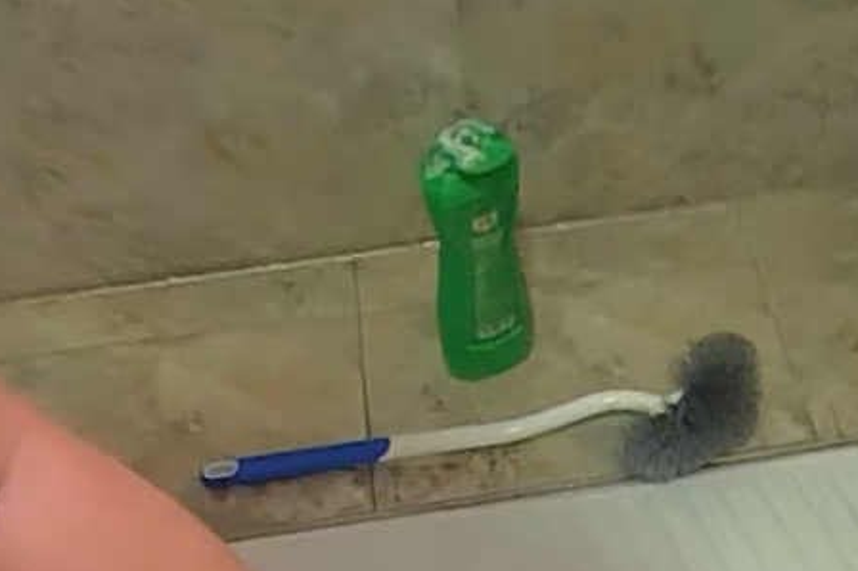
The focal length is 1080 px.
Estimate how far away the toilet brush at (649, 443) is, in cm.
70.0
